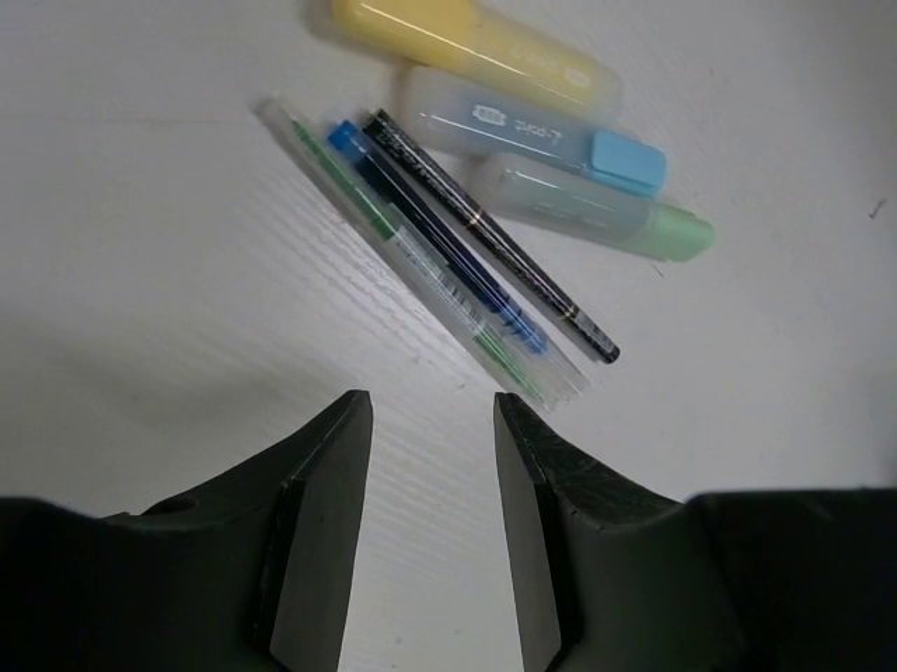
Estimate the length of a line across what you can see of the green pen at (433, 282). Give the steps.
Real size ~ 15.4 cm
Edges: (267, 100), (549, 409)
Apparent size = sqrt((549 - 267)**2 + (409 - 100)**2) = 418 px
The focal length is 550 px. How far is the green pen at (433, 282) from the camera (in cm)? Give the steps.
Distance from the camera = focal length * real size / apparent size = 550 * 15.4 / 418 = 20.3 cm
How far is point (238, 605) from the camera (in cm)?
6.0
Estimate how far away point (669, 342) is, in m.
0.266
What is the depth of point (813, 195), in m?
0.313
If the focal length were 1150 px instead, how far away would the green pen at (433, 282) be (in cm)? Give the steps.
Distance from the camera = focal length * real size / apparent size = 1150 * 15.4 / 418 = 42.4 cm
